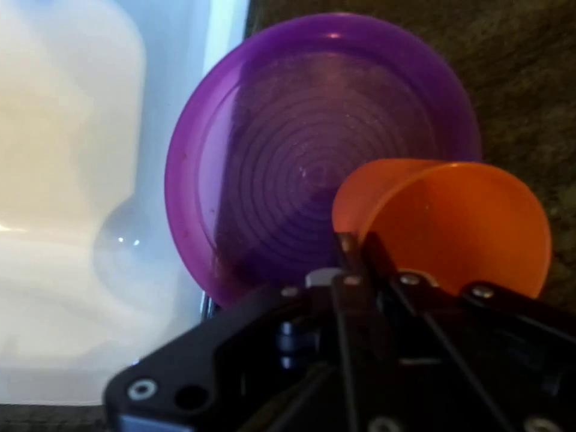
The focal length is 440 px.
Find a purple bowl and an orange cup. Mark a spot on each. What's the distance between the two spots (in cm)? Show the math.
Purple bowl: pixel (332, 95), depth ~ 25.8 cm
Orange cup: pixel (452, 213), depth ~ 21.5 cm
Gap in the image plane ~ 8.8 cm
Depth gap = 25.8 - 21.5 = 4.3 cm
Straight-line distance = sqrt(gap in the image plane**2 + depth gap**2) = sqrt(8.8**2 + 4.3**2) = 9.8 cm
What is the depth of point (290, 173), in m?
0.27
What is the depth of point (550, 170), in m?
0.30
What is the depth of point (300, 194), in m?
0.27
